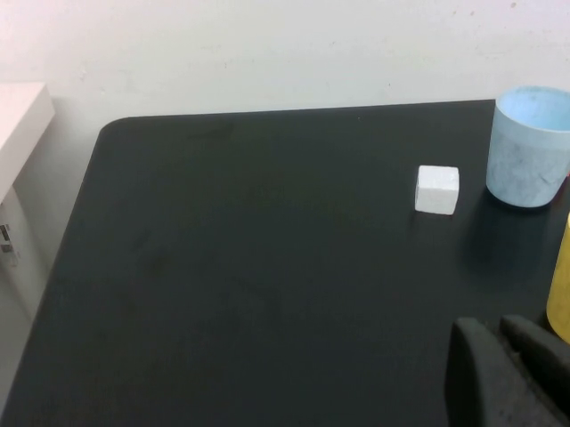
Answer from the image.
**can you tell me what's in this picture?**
a black tabletop against a white wall, with a small white block, a light blue cup and part of a yellow object on the right, plus dark gripper fingers at the bottom right.

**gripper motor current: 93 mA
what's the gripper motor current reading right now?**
93 mA

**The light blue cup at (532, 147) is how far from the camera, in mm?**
443

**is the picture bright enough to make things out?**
yes, it's lit well enough to see things clearly.

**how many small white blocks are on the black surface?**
just one

